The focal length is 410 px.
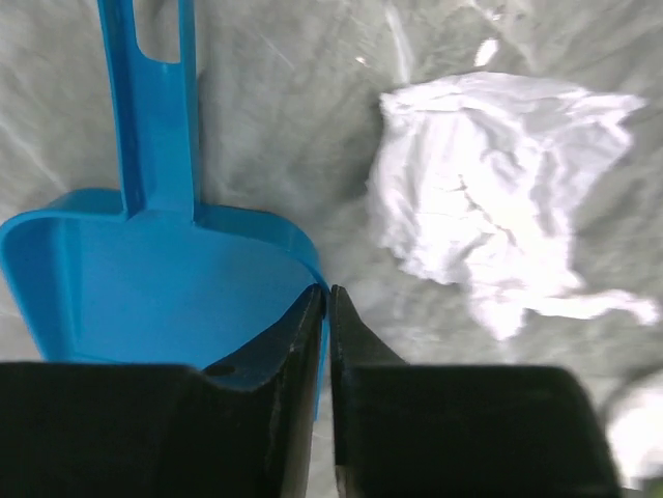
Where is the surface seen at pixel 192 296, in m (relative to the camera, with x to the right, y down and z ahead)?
(-0.060, 0.020, 0.167)

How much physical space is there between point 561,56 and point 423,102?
0.044 meters

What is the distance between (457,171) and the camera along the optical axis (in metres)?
0.134

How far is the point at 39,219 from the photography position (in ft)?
0.466

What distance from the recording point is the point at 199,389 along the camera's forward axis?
0.033 meters

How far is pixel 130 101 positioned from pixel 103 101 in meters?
0.022

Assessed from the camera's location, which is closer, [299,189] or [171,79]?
[171,79]

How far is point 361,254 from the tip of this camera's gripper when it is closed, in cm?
2.5

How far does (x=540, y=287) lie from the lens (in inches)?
5.63

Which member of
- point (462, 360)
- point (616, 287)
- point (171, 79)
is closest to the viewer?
point (171, 79)

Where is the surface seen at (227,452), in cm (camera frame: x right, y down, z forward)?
(-1.0, 1.9, 3.7)

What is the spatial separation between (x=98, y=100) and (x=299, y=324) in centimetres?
9.9

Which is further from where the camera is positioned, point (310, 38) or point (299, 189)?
point (299, 189)

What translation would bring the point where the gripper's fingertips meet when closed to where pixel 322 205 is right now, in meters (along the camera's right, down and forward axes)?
(-0.001, -0.034, 0.002)

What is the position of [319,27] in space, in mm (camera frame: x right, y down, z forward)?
(-6, -65, 120)

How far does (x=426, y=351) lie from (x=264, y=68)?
0.140 metres

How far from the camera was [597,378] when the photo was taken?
0.204m

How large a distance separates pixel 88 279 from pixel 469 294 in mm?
147

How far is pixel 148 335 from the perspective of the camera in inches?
7.09

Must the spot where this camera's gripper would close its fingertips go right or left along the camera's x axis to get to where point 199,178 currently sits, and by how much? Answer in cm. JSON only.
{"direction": "left", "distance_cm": 4.0}

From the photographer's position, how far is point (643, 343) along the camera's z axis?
0.627 ft

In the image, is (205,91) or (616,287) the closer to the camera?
(205,91)

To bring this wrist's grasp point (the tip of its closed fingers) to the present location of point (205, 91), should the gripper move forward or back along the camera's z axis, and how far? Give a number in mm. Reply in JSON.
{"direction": "back", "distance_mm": 20}

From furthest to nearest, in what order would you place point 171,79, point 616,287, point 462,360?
point 462,360 → point 616,287 → point 171,79

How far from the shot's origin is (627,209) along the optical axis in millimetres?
153

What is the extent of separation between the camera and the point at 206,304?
169 mm

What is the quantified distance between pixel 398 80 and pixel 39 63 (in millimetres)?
111
